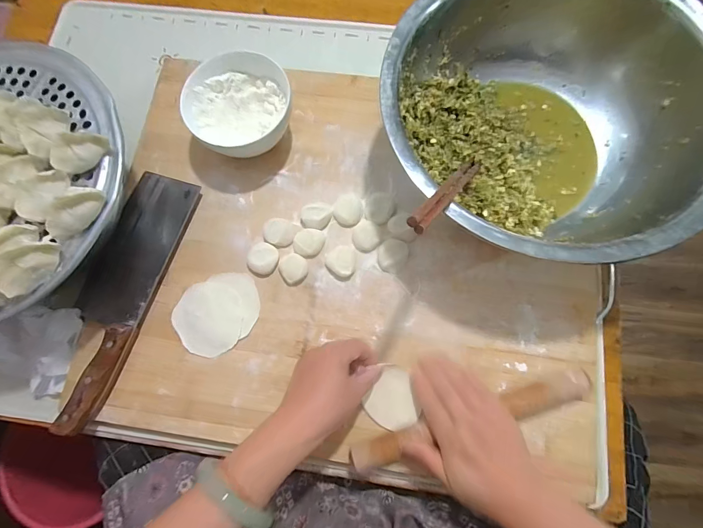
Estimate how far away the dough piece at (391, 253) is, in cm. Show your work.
Opposite edges: (393, 238), (393, 272)
Actual size ≈ 4.1 cm
Size in pixels = 272 - 238 = 34 px
Focal length ≈ 360 px
Distance = focal length · actual size / size in pixels = 360 · 4.1 / 34 = 43.4 cm
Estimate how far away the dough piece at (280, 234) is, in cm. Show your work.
Opposite edges: (263, 229), (298, 229)
Actual size ≈ 4.3 cm
Size in pixels = 298 - 263 = 35 px
Distance = focal length · actual size / size in pixels = 360 · 4.3 / 35 = 44.2 cm
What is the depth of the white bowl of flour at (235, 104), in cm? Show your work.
Opposite edges: (179, 104), (291, 104)
Actual size ≈ 14.0 cm
Size in pixels = 291 - 179 = 112 px
Distance = focal length · actual size / size in pixels = 360 · 14.0 / 112 = 45.0 cm
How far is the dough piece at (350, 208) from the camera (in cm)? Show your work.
Opposite edges: (348, 194), (348, 227)
Actual size ≈ 4.2 cm
Size in pixels = 227 - 194 = 33 px
Distance = focal length · actual size / size in pixels = 360 · 4.2 / 33 = 45.8 cm
